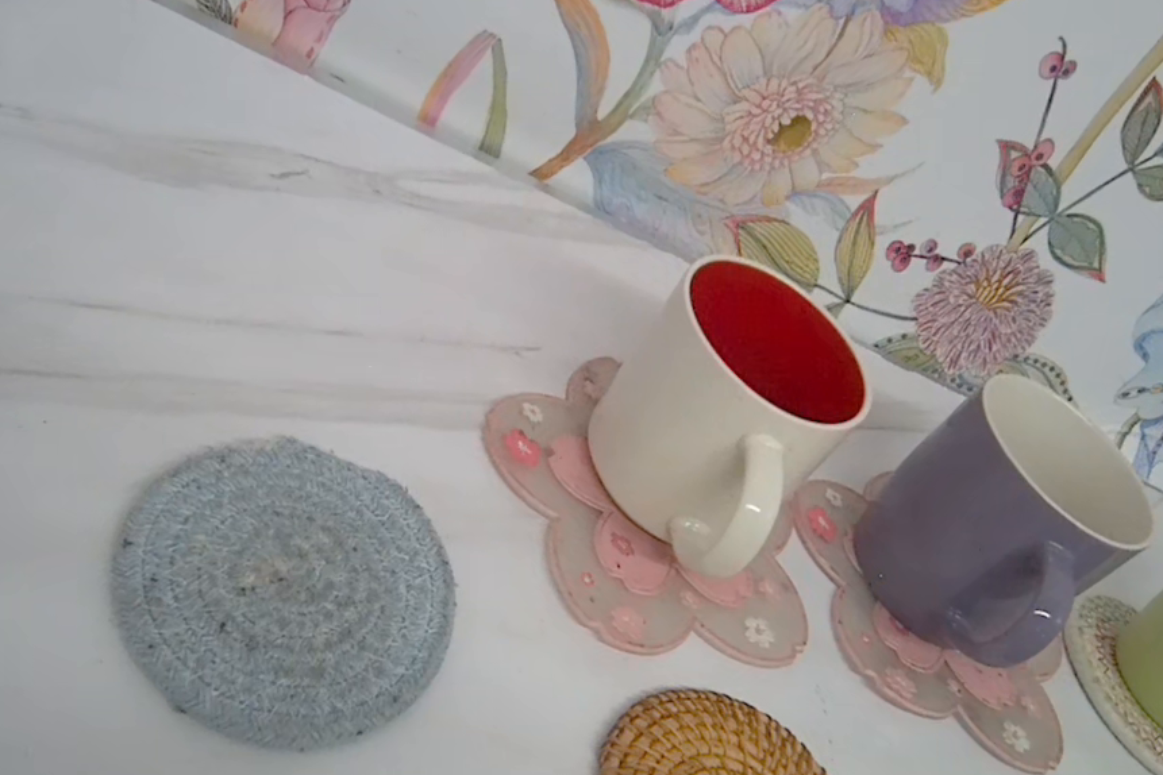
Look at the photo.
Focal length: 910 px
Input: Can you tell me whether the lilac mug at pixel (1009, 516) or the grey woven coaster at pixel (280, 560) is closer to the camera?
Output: grey woven coaster
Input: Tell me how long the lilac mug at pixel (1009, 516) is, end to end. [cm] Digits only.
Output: 11.9
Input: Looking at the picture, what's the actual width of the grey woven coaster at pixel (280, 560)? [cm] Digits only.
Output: 10.4
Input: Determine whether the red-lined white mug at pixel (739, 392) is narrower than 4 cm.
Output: nope
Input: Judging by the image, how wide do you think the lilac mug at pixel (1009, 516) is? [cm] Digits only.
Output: 8.4
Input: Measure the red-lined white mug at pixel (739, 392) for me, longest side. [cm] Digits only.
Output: 11.1
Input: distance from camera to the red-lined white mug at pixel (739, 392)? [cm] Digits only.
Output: 31.4
